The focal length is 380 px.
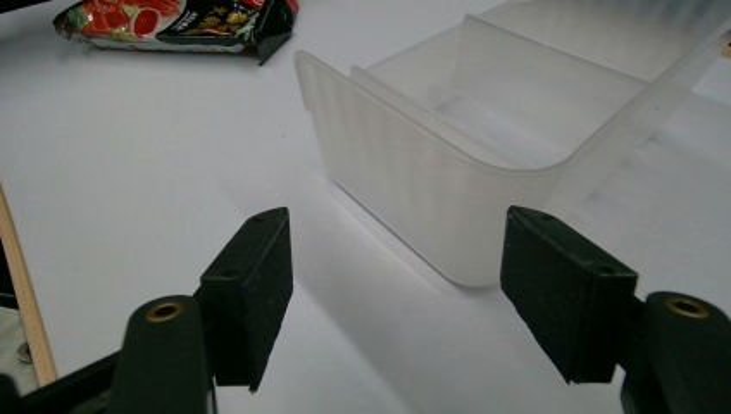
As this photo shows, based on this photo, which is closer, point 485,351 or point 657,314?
point 657,314

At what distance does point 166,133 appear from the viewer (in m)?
0.280

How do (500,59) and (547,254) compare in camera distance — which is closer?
(547,254)

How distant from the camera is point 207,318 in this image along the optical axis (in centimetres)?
6.8

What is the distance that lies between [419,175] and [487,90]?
160mm

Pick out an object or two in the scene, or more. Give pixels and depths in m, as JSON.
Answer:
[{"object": "packet", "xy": [173, 21], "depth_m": 0.361}]

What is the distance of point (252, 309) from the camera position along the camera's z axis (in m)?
0.070

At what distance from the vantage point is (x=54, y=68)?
0.350m

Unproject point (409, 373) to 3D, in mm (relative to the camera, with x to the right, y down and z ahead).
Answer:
(20, 74, 165)

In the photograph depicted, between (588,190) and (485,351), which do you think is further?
(588,190)

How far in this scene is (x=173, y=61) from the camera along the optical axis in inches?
13.83

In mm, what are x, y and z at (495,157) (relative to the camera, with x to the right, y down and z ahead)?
(84, -31, 241)

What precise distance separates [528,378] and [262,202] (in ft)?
0.560

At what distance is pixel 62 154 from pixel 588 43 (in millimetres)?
403

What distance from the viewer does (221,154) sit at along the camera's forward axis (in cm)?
26.3

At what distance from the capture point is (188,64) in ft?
1.134

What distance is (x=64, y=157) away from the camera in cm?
26.7

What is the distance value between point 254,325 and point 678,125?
0.329 m
